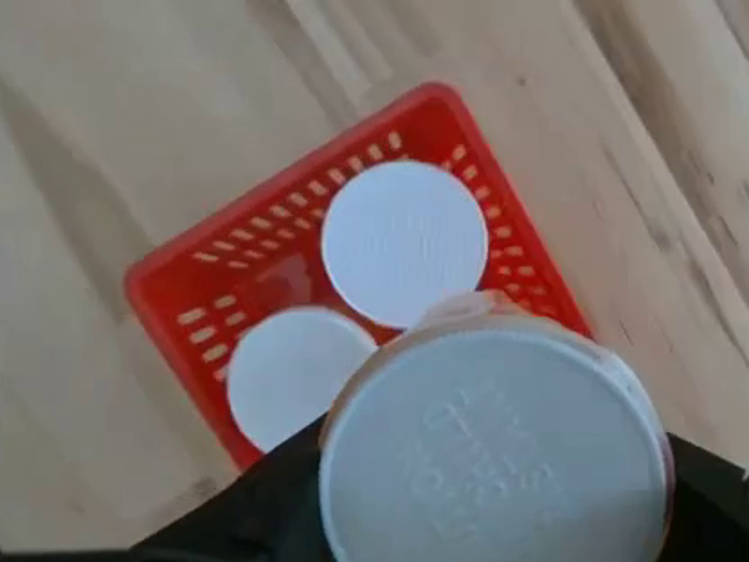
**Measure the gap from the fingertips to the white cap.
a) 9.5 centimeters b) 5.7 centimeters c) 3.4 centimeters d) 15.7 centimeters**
c) 3.4 centimeters

